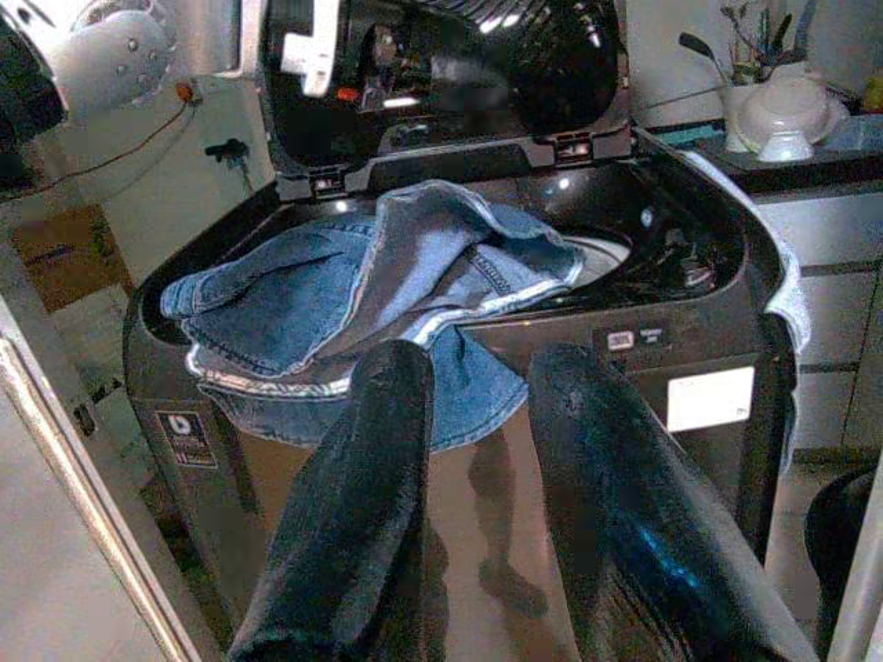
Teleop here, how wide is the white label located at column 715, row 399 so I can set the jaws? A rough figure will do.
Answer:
6 cm
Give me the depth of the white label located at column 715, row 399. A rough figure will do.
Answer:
40 cm
